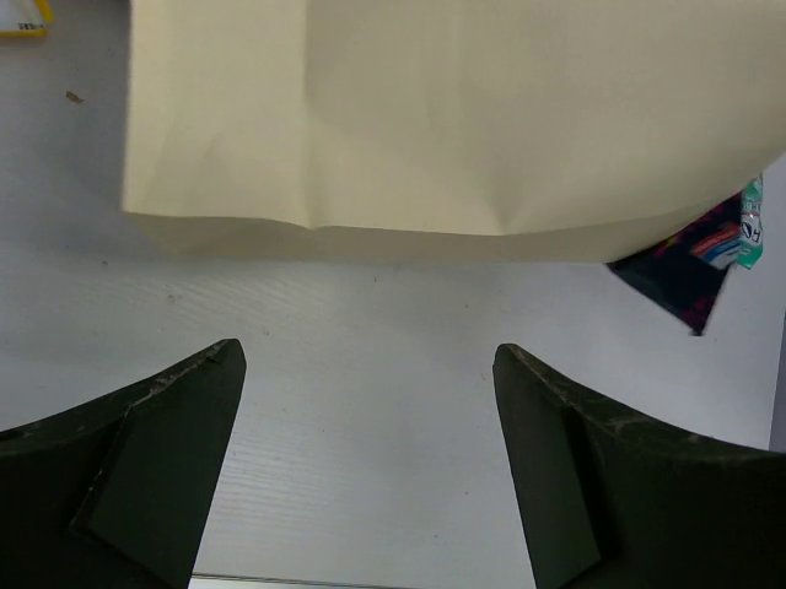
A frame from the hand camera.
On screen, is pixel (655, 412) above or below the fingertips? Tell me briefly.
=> Pixel (655, 412) appears below the fingertips in the image.
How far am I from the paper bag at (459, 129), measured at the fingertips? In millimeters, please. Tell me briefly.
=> roughly 87 mm
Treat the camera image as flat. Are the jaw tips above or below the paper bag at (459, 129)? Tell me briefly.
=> In the camera image, the jaw tips are below the paper bag at (459, 129).
